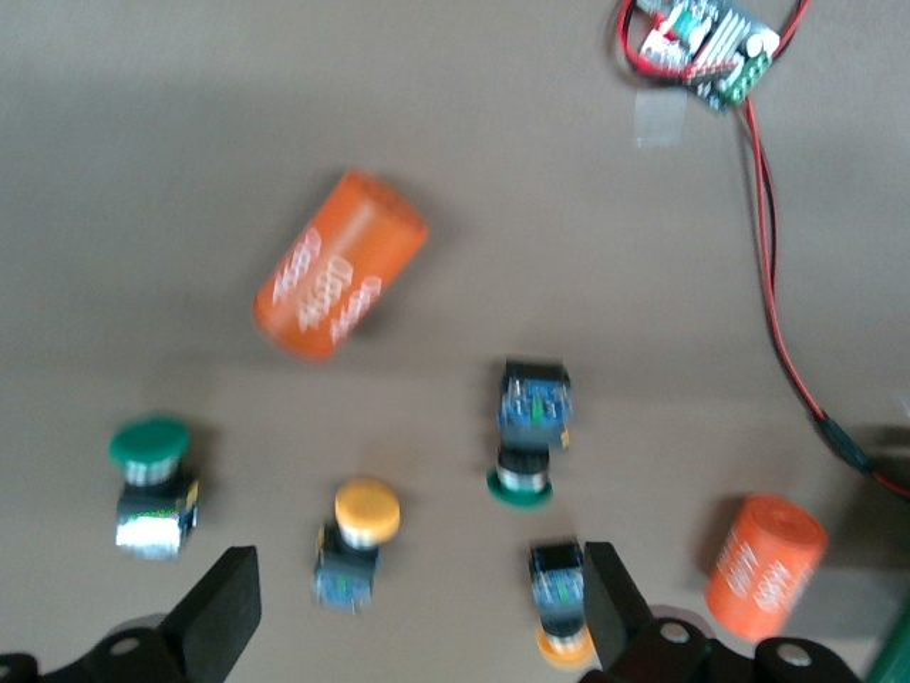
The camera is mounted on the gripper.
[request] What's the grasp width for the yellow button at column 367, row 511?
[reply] 0.036 m
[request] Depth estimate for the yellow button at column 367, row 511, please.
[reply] 0.321 m
